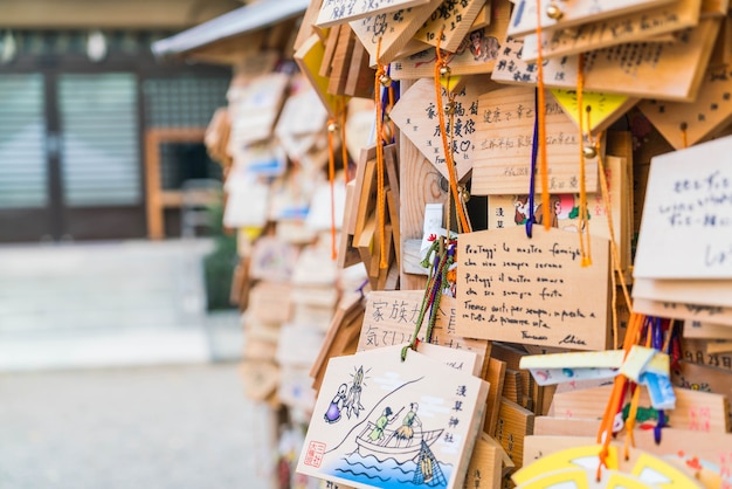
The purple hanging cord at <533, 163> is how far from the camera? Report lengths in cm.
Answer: About 95.0 centimeters from the camera.
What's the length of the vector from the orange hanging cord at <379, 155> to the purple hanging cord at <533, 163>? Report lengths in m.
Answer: Close to 0.176 meters.
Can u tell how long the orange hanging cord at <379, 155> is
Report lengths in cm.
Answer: Best guess, 17.4 centimeters.
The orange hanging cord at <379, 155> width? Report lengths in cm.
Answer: About 0.4 centimeters.
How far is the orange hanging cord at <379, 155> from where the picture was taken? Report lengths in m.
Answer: The camera is 1.092 meters from the orange hanging cord at <379, 155>.
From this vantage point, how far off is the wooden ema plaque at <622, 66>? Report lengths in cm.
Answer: Around 87.4 centimeters.
